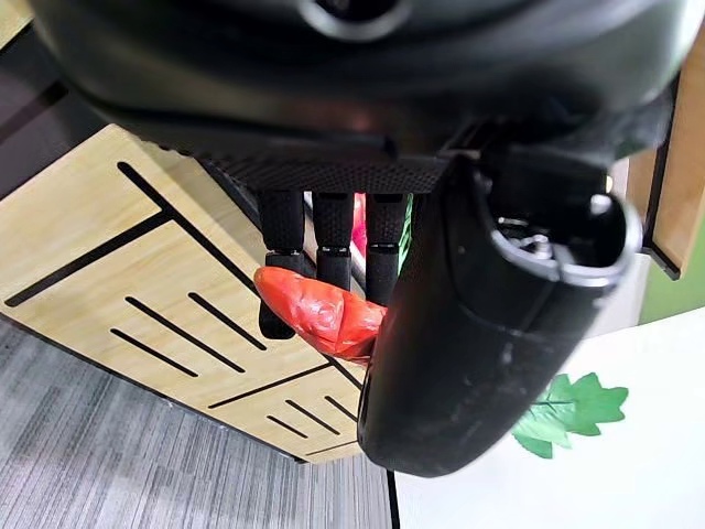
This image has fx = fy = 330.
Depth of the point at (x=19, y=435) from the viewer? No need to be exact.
It's roughly 60 centimetres from the lens.

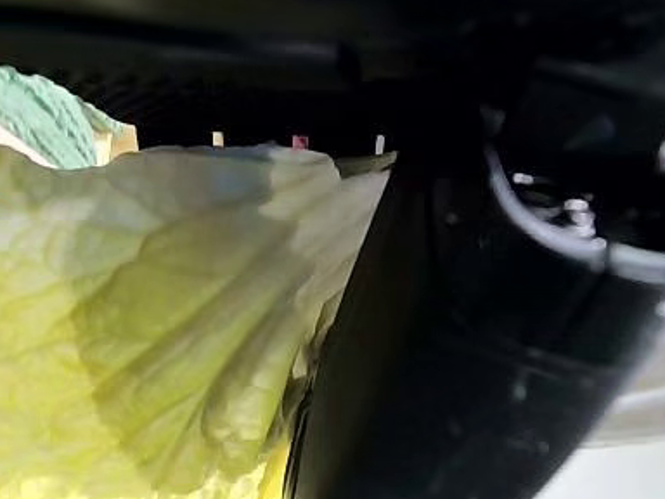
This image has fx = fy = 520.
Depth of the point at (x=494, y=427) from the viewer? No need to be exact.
It's roughly 6 centimetres from the lens.

